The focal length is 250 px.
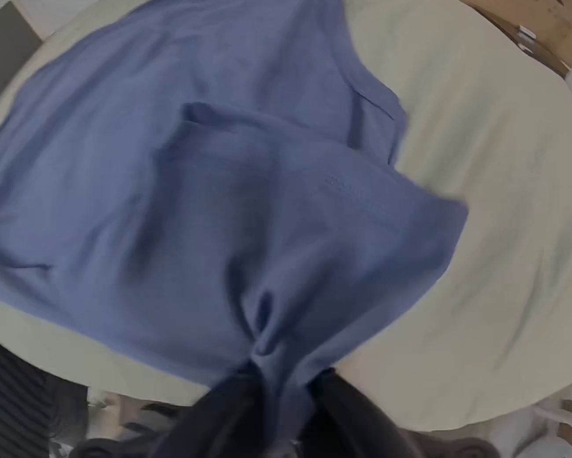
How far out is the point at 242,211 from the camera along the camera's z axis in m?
0.125

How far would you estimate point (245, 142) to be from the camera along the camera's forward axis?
137 millimetres

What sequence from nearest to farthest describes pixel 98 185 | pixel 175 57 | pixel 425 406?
pixel 425 406 → pixel 98 185 → pixel 175 57

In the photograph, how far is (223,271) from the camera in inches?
4.53

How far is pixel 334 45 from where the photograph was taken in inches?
6.74

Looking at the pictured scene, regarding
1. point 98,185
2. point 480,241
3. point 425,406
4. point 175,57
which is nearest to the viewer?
point 425,406

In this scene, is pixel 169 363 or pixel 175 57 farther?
pixel 175 57

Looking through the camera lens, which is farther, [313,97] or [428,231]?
[313,97]

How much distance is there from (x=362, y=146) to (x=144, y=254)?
0.134 meters

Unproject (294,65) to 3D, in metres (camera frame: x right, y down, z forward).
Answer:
(0.007, -0.120, 0.160)

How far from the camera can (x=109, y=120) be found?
0.151 metres

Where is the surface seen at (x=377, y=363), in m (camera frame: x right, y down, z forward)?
(0.043, 0.062, 0.100)

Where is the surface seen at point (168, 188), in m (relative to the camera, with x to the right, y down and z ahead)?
(-0.066, -0.024, 0.131)

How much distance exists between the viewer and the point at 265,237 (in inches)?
4.74

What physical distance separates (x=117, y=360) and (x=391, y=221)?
175 millimetres

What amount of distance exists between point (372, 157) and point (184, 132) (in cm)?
11.1

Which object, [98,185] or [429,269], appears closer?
[429,269]

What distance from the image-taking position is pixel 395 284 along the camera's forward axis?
108 millimetres

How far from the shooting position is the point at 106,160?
5.54 inches

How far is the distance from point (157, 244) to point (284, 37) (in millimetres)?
185

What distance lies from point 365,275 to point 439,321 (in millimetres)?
46

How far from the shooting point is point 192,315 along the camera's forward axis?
0.110 meters

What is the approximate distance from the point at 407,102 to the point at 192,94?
0.148 meters
